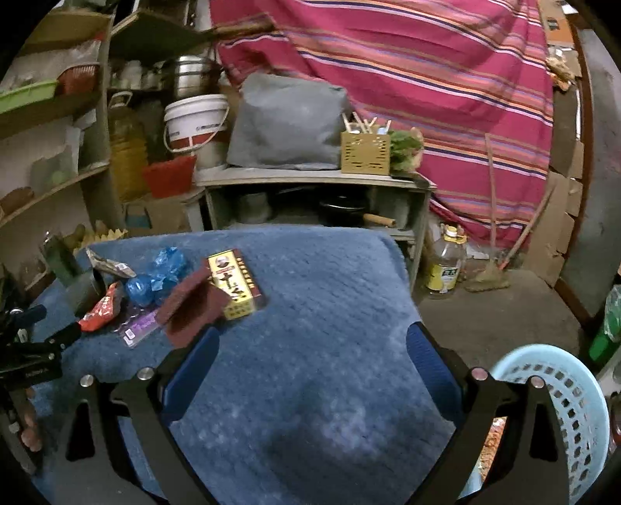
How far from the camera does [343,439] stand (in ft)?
0.453

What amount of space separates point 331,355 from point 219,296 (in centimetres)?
13.1

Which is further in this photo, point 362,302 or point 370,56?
point 370,56

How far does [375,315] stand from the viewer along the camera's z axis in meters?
0.249

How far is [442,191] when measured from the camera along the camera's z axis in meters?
1.033

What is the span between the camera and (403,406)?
15.6 cm

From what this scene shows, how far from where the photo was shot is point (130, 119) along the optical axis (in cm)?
65.7

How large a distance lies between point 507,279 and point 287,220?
1268 mm

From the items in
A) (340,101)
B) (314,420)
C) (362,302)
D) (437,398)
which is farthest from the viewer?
(340,101)

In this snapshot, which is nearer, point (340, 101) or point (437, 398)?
point (437, 398)

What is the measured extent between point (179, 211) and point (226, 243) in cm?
38.0

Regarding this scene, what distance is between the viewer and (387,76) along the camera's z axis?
782 millimetres

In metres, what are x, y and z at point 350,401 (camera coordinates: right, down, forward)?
(0.032, 0.119, 0.167)

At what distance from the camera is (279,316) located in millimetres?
258

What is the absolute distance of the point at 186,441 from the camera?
0.128 meters

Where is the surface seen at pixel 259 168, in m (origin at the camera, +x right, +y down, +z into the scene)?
(-0.197, -0.327, 0.847)

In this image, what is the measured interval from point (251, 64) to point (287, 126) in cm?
53.7
